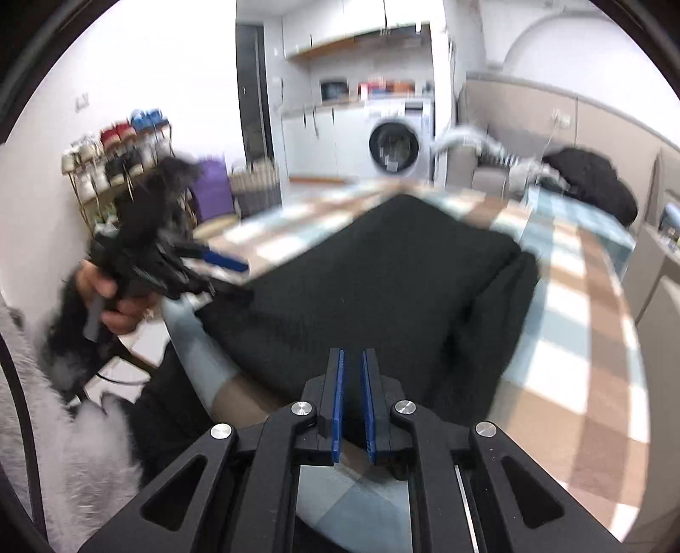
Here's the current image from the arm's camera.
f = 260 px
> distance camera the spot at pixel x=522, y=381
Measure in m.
0.166 meters from the camera.
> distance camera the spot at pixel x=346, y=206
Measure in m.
0.552 meters from the camera.
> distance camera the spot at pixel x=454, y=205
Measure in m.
0.544 meters from the camera.
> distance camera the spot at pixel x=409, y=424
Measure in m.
0.068 meters from the camera.
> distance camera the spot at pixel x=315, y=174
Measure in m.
2.808 meters from the camera.
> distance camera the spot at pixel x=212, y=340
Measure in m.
0.217 meters from the camera.
